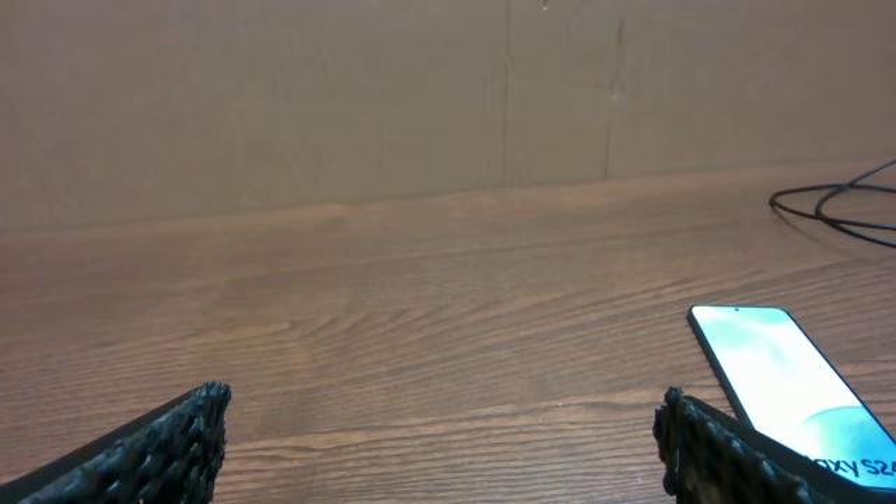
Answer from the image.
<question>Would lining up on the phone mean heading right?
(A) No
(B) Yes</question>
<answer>B</answer>
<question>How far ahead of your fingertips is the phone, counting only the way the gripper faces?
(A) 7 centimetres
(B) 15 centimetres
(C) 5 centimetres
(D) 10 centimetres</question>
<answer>B</answer>
